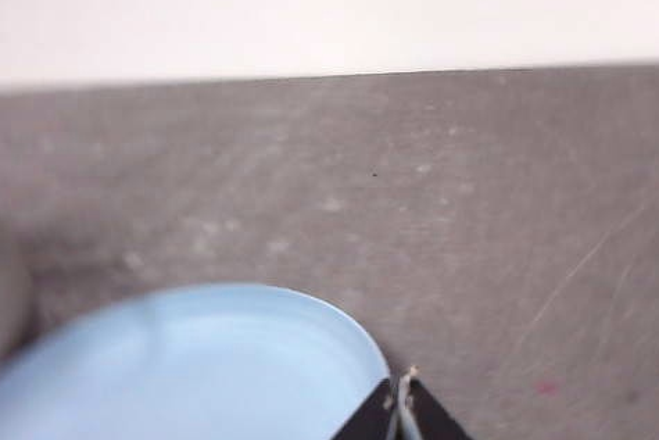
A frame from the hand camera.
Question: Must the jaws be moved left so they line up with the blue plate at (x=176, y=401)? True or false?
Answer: true

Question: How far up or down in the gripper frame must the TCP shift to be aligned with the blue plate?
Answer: down by 3.9 inches

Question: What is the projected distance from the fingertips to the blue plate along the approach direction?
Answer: about 6.0 inches

